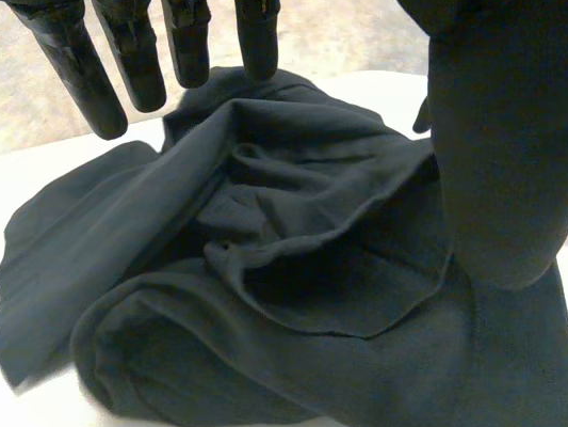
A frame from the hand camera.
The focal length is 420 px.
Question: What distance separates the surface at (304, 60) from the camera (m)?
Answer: Somewhere near 0.90 m.

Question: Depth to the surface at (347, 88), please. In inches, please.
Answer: Maybe 33 in.

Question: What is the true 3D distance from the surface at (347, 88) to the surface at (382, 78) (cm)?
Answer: My estimate is 11 cm.

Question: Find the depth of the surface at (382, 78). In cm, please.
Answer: Close to 91 cm.

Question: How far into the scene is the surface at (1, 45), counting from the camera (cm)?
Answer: Depth: 60 cm.

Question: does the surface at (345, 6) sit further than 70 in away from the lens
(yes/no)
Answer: No.

